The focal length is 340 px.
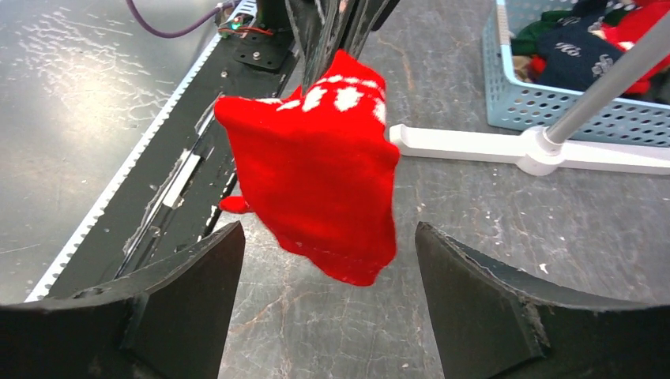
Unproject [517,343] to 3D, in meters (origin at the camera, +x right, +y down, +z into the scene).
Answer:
(0.037, 0.031, 0.068)

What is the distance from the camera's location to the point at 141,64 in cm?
47.1

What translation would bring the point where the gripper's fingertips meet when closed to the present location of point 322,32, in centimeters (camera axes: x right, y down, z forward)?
(-0.3, -8.8, 0.5)

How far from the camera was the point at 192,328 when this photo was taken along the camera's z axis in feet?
0.306

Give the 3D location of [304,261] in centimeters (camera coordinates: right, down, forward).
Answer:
(-3.0, 7.4, 35.4)

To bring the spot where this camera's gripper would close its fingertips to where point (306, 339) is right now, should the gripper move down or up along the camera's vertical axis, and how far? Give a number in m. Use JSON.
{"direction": "down", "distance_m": 0.122}

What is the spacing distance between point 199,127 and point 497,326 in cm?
41.7

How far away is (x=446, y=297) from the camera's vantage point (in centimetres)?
10.8

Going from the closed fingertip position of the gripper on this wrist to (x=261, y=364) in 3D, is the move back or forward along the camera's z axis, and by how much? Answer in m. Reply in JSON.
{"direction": "forward", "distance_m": 0.158}

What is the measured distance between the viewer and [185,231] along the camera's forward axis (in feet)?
1.187

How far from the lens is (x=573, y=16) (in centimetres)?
46.1

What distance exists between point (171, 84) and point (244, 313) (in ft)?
1.049

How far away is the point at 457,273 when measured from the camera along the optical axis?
99mm

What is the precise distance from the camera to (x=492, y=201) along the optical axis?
39.7cm

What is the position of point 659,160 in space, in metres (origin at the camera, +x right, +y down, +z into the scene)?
(0.395, -0.036, 0.411)

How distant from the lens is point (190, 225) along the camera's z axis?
0.366 metres

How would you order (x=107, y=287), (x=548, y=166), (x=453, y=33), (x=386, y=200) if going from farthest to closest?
(x=453, y=33) → (x=548, y=166) → (x=386, y=200) → (x=107, y=287)

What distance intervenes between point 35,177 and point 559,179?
2.022 feet

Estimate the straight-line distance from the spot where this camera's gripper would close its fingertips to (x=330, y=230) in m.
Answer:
0.002

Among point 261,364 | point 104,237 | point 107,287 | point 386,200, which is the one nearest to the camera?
point 107,287

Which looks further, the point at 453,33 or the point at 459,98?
the point at 453,33

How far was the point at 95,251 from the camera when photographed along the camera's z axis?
1.130 feet

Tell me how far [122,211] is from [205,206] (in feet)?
0.289

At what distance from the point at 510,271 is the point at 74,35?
2.078 ft

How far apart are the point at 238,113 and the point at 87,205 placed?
0.331 m

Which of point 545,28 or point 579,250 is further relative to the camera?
point 545,28

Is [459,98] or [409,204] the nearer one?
[409,204]
